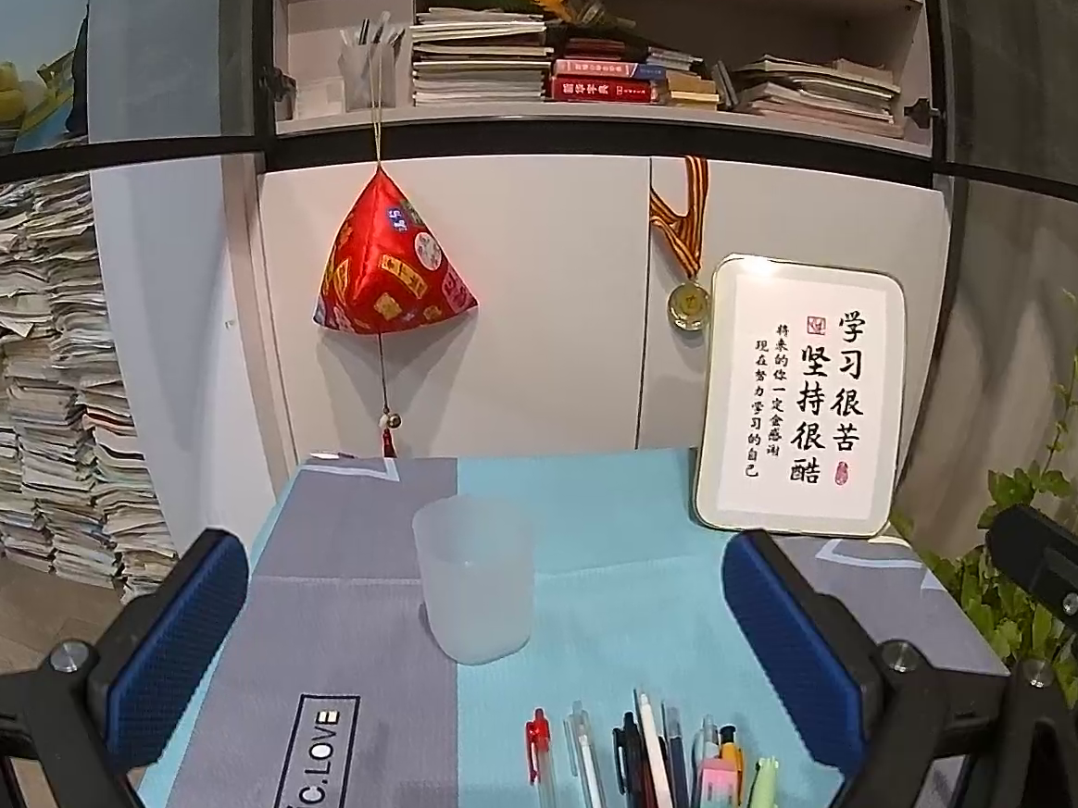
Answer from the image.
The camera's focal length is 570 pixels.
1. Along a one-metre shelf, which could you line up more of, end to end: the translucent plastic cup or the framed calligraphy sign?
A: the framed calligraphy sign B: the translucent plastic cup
B
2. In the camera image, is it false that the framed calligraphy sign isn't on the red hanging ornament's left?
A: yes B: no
B
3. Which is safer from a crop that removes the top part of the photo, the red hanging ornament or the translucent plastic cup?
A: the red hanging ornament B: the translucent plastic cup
B
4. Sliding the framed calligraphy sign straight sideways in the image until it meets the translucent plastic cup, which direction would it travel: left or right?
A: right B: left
B
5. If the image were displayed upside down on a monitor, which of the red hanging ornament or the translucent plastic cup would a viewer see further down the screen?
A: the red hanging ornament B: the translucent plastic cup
A
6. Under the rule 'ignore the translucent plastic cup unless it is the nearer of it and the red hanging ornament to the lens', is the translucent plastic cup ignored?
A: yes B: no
B
